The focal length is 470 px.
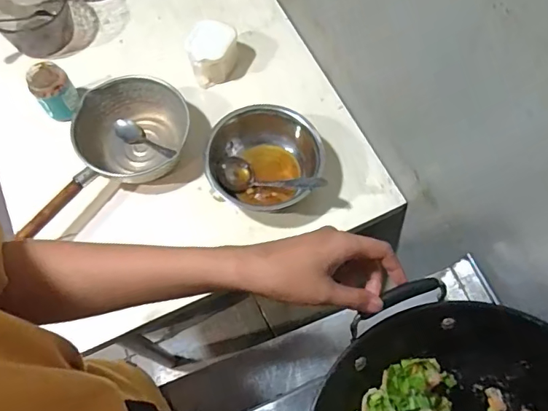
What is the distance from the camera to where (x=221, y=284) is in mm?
387

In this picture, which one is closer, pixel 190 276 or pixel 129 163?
pixel 190 276

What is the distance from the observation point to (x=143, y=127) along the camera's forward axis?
33.07 inches

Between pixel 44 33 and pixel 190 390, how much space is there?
69.0 cm

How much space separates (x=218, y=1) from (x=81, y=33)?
0.285 meters

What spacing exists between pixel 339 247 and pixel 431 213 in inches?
14.54

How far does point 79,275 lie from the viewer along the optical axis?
15.41 inches

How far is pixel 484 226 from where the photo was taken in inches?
24.32

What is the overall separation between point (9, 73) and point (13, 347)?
2.581 feet

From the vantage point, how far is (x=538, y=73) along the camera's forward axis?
453 mm

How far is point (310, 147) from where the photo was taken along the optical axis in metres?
0.732

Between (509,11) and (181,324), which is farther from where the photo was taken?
(181,324)

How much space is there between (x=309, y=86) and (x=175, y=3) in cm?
34.6

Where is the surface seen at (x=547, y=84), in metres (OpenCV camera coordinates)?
(0.263, -0.116, 0.455)

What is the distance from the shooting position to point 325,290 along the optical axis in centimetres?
39.0

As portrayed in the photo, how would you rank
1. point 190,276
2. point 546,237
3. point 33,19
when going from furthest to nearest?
1. point 33,19
2. point 546,237
3. point 190,276

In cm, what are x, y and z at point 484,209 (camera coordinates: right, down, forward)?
(27.3, 0.5, 61.3)

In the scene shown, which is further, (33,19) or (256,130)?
(33,19)

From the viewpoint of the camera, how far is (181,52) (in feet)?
3.046

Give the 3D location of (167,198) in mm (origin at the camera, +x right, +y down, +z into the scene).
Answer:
(-179, -12, 801)

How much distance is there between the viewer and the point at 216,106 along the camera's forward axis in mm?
905

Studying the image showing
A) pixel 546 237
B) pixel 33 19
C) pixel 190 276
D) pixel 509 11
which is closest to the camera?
pixel 190 276

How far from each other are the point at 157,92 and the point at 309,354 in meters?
0.505
